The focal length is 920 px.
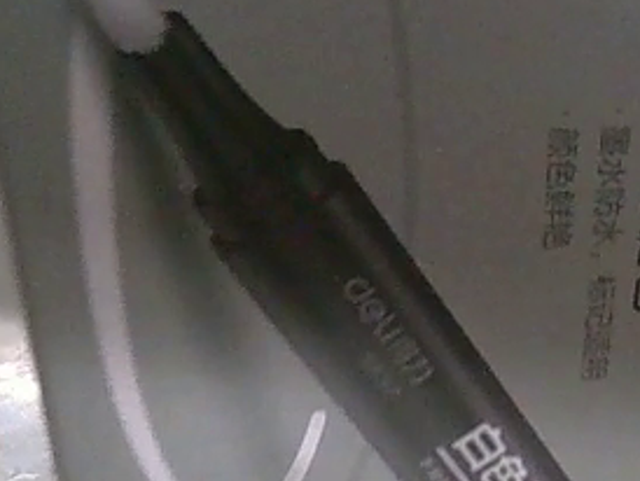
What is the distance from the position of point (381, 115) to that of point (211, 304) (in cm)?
2.3

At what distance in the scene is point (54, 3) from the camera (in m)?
0.071

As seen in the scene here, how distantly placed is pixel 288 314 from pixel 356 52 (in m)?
0.023

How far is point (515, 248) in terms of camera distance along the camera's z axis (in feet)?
0.260

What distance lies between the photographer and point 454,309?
8.2 centimetres

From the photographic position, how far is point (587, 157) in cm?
7.6

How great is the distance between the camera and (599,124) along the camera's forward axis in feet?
0.245

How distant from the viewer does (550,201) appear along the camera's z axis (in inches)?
3.05

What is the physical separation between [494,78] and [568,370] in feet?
0.095

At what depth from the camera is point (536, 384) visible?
0.277 feet

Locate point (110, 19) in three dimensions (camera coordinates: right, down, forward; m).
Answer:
(-0.015, -0.016, 0.070)

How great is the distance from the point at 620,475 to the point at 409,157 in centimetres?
4.0

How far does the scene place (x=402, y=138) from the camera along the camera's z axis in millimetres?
75

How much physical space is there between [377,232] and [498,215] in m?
0.011

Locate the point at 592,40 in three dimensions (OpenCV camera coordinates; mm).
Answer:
(22, -16, 72)

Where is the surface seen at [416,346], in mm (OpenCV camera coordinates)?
(9, 9, 81)

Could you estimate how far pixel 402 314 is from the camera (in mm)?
79
